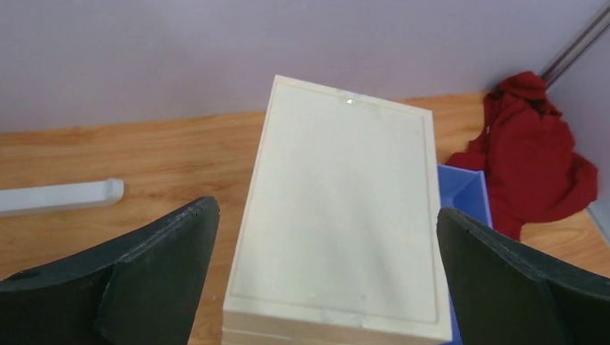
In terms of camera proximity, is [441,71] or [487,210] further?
[441,71]

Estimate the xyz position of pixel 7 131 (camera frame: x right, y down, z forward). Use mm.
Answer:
(-420, -58, 561)

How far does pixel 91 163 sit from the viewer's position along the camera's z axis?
0.560 m

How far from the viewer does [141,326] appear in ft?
0.306

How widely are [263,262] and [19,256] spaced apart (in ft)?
1.216

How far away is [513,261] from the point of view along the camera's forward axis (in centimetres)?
8.7

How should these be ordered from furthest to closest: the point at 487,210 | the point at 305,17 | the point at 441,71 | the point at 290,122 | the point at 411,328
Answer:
1. the point at 441,71
2. the point at 305,17
3. the point at 487,210
4. the point at 290,122
5. the point at 411,328

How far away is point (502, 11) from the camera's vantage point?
23.92 inches

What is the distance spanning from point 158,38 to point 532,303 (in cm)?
51.7

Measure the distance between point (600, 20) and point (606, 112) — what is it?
17.2 centimetres

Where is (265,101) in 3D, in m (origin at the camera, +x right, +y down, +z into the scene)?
(-0.065, -0.120, 0.648)

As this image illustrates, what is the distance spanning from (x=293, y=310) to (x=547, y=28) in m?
0.712

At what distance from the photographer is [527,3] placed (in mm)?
606

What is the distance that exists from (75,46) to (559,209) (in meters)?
0.789

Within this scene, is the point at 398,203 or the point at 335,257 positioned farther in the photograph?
the point at 398,203

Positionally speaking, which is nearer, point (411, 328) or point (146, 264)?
point (146, 264)

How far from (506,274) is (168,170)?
0.547 metres

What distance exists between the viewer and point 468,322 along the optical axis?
0.114 m

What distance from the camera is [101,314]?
0.077m

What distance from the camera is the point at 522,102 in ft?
2.411

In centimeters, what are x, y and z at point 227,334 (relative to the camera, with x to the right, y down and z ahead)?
(-6.9, 14.7, 35.5)

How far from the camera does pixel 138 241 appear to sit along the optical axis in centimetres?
9.9

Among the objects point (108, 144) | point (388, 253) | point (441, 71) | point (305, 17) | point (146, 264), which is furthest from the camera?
point (441, 71)
